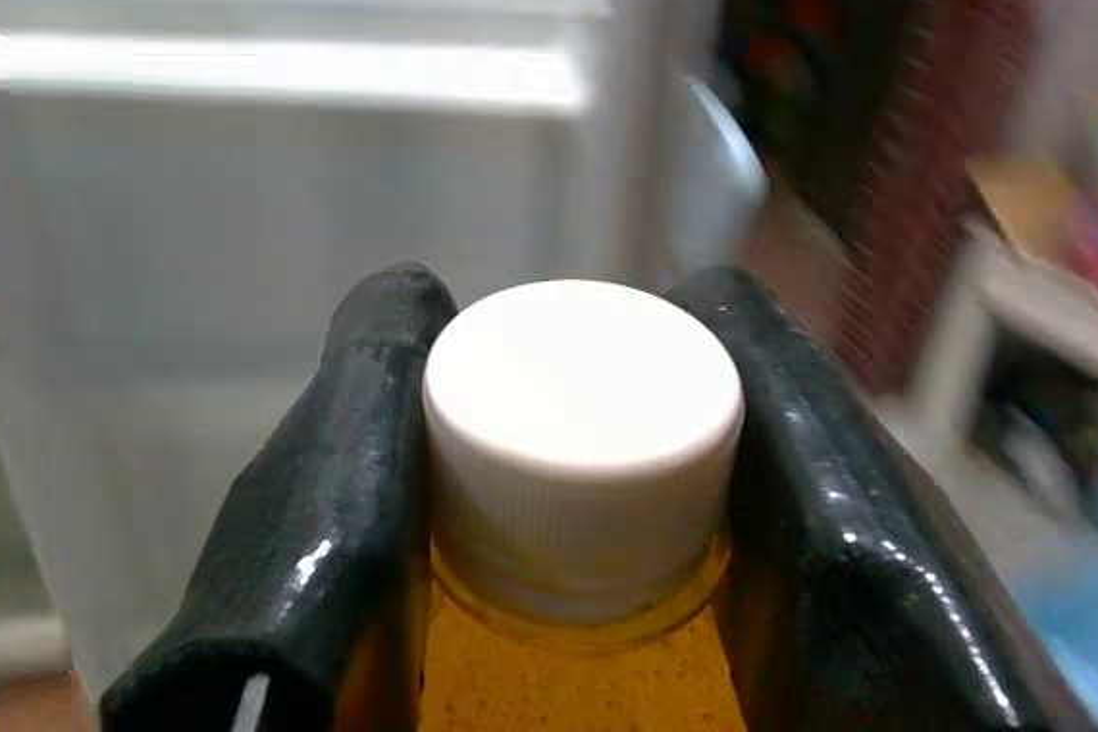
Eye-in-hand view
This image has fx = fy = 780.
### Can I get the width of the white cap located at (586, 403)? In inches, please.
about 1 inch

